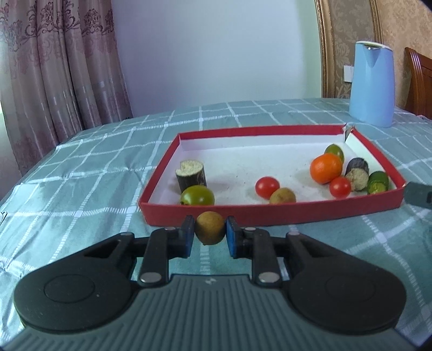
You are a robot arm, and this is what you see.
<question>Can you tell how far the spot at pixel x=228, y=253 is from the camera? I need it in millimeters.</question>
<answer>The camera is 169 mm from the spot at pixel x=228, y=253.</answer>
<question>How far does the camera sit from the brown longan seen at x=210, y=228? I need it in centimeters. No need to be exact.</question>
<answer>Roughly 12 cm from the viewpoint.</answer>
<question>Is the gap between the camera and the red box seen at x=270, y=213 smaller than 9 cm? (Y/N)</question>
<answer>N</answer>
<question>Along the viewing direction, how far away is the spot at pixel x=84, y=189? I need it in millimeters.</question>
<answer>The camera is 286 mm from the spot at pixel x=84, y=189.</answer>
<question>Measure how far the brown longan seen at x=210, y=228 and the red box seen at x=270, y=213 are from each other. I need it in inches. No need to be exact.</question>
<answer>About 3 in.</answer>
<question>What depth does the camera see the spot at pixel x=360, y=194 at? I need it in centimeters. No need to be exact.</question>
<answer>It's roughly 20 cm from the lens.</answer>
